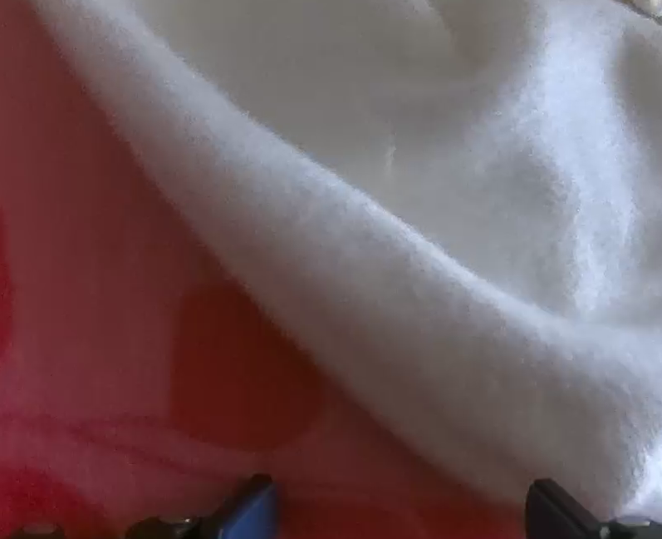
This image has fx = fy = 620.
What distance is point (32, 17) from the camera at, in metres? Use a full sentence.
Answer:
The distance between the camera and point (32, 17) comes out to 0.154 metres.
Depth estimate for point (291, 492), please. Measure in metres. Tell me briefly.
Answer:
The distance between the lens and point (291, 492) is 0.139 metres.
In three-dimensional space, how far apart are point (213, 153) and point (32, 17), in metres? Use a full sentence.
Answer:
Measured point to point, point (213, 153) and point (32, 17) are 0.075 metres apart.
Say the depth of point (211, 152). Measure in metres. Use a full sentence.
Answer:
From where the picture was taken, point (211, 152) is about 0.146 metres away.
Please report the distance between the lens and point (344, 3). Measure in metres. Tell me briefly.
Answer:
Point (344, 3) has a depth from the camera of 0.196 metres.
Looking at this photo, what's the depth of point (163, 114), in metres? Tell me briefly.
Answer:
The distance between the lens and point (163, 114) is 0.148 metres.
